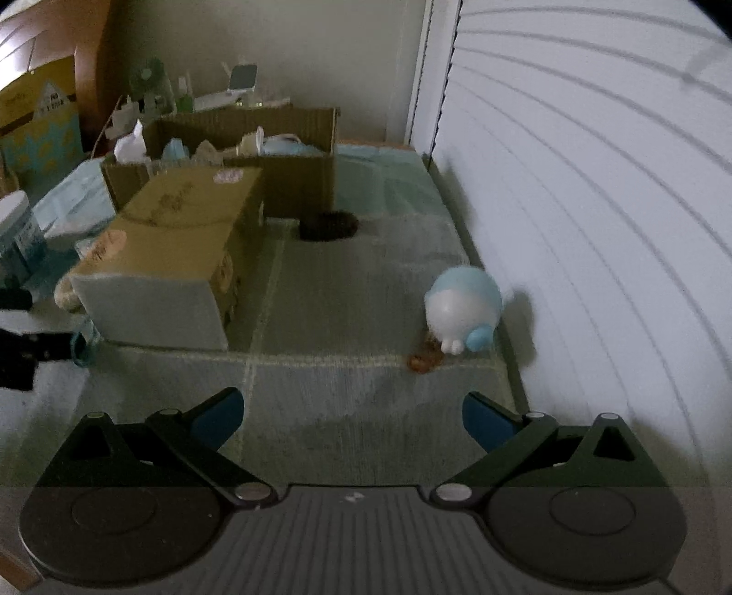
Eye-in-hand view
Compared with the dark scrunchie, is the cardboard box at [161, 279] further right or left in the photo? left
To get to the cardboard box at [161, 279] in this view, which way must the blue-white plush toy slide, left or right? left
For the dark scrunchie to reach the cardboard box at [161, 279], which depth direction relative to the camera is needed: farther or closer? closer
